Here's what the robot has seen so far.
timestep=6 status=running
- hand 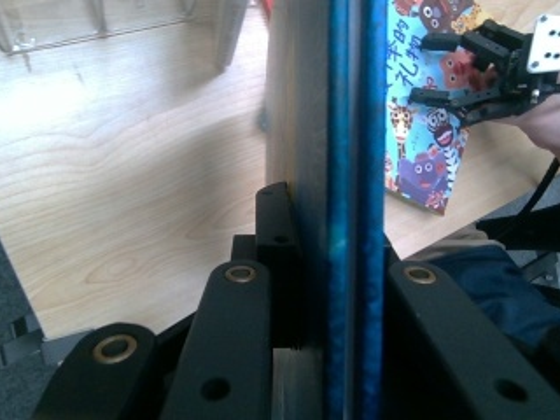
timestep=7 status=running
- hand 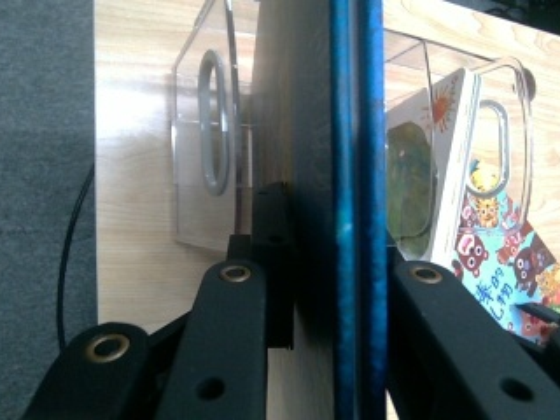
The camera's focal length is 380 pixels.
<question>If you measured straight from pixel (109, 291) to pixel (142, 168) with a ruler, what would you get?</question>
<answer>It comes to 0.101 m.</answer>
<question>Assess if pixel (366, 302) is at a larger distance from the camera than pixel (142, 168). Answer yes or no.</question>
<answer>no</answer>
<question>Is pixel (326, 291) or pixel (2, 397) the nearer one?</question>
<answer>Pixel (326, 291) is in front.</answer>
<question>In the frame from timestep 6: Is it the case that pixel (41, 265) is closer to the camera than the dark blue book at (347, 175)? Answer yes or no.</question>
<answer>no</answer>
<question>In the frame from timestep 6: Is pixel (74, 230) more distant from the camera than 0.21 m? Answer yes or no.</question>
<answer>yes</answer>
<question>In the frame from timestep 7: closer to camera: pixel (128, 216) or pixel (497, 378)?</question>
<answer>Pixel (497, 378) sits closer.</answer>
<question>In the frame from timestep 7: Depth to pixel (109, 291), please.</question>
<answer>Estimated at 0.294 m.</answer>
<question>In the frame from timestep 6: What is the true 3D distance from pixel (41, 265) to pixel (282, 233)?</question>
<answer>Around 0.310 m, point to point.</answer>
